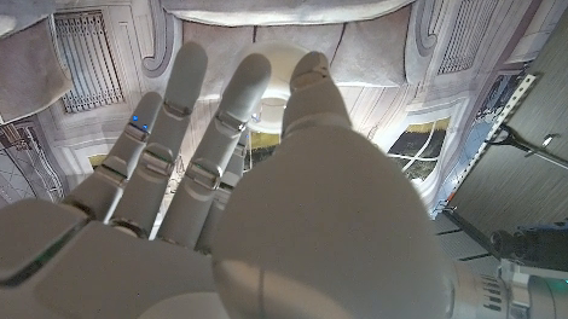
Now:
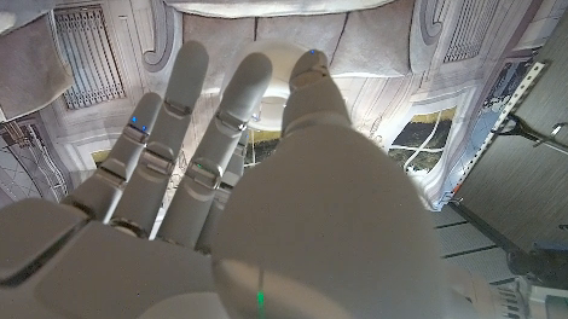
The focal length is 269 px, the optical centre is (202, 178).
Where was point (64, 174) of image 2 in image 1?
[61, 177]
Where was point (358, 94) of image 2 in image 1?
[354, 103]
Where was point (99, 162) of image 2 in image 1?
[96, 165]
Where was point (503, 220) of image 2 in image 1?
[496, 229]
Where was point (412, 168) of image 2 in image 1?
[407, 176]
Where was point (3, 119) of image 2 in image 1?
[0, 121]
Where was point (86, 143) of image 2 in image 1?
[84, 146]
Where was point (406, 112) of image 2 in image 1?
[401, 122]
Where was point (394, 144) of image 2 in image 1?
[389, 152]
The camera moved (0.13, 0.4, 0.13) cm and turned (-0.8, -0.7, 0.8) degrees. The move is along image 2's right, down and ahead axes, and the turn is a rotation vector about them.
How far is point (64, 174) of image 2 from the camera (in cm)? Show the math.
In image 1: (61, 177)
Lens distortion: small
Without the rotation = (61, 177) rotated by (0.8, 0.7, -0.8) degrees = (65, 175)
Shift in x = 65 − 64 = 1 px, too small to triangulate
Estimated depth ≈ 74.6 cm
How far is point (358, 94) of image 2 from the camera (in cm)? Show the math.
In image 1: (354, 103)
Lens distortion: small, but non-square pixels can throw off triangulation
Estimated depth ≈ 71.3 cm
